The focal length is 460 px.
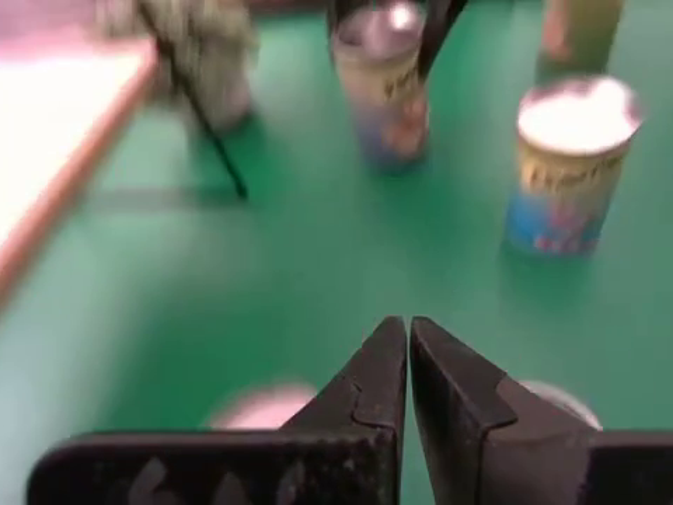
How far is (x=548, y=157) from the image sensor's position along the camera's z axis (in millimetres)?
247

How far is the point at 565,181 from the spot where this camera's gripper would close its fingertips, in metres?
0.196

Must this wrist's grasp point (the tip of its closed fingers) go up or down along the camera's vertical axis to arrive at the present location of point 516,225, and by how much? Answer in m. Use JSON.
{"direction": "up", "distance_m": 0.039}

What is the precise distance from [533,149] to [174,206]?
319 mm

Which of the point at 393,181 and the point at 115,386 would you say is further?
the point at 393,181

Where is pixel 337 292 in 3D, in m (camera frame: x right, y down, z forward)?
(0.001, 0.029, 0.332)

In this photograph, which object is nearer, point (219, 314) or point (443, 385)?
point (443, 385)

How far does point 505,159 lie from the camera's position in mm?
383

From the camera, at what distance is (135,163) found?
1.608 ft

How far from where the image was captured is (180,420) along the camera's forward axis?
0.298 meters

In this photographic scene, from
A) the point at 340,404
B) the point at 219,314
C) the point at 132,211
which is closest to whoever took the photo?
the point at 340,404

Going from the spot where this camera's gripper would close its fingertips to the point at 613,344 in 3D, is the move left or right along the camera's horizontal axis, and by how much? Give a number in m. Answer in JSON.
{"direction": "right", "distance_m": 0.150}

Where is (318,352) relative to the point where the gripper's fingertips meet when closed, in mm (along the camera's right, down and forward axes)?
(-28, 47, 197)

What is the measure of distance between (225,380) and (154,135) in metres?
0.324

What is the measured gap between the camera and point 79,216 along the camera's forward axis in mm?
455

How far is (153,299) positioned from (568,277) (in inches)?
12.14

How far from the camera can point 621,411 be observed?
0.240 metres

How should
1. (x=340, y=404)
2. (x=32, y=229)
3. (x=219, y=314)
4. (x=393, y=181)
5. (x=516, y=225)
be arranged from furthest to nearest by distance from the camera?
(x=393, y=181) > (x=219, y=314) > (x=516, y=225) > (x=32, y=229) > (x=340, y=404)

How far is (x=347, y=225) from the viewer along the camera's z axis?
372mm

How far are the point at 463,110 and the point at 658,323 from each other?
261 mm

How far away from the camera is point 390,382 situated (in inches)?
2.78

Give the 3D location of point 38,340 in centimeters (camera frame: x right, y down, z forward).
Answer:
(-23.2, 6.9, 36.7)

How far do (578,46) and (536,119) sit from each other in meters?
0.223

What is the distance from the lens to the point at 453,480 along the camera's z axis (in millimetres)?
69

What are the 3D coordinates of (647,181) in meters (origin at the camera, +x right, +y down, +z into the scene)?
(0.242, -0.055, 0.337)

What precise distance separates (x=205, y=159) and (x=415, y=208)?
229 mm

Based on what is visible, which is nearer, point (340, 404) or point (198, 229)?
point (340, 404)
